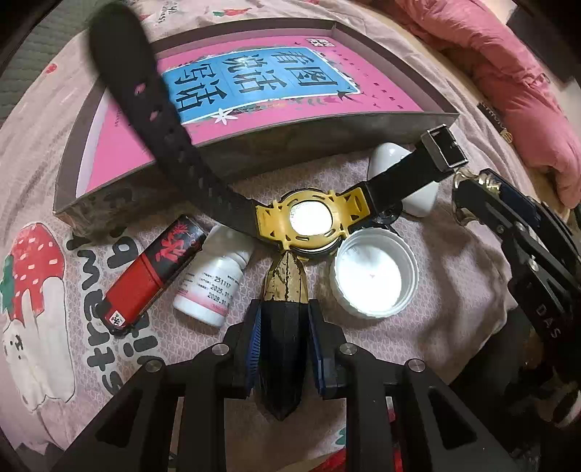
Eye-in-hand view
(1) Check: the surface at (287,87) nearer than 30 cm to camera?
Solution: yes
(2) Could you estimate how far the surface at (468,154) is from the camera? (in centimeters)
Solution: 15.9 cm
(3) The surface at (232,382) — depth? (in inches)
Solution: 2.5 in
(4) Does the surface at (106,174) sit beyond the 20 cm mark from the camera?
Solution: no
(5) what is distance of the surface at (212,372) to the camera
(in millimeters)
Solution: 63 mm
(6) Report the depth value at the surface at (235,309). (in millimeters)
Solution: 109 mm
